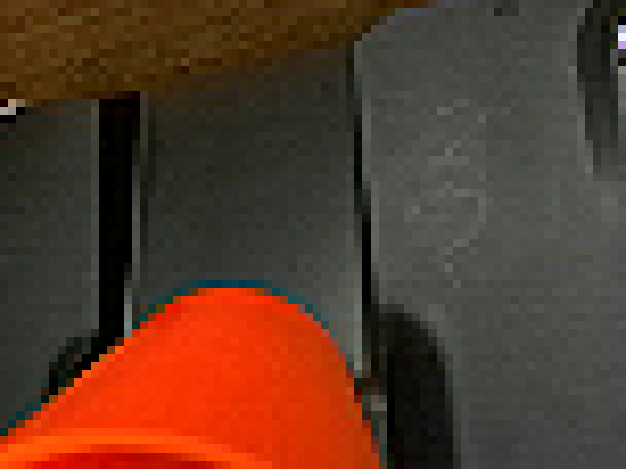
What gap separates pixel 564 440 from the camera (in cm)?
38.6

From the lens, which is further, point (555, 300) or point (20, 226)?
point (20, 226)

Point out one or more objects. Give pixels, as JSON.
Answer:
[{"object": "orange bowl", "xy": [160, 464]}]

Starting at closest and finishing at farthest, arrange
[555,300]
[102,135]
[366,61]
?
[555,300], [366,61], [102,135]

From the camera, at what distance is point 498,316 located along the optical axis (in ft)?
1.331

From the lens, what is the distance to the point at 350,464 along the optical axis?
0.120m

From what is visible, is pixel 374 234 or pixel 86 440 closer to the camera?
pixel 86 440

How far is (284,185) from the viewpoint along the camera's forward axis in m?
0.516

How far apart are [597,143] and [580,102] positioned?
0.081 feet

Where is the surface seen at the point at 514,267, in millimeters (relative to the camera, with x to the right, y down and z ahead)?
(108, 18, 409)

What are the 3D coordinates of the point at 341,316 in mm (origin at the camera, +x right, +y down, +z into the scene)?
(17, 51, 461)

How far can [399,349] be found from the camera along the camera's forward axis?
0.415 meters

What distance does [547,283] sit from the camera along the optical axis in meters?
0.403

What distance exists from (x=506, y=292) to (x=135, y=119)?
0.324m

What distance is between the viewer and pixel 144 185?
563 millimetres

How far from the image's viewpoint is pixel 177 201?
550 mm

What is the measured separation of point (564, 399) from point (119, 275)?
30.9cm

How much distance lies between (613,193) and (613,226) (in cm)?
1.7
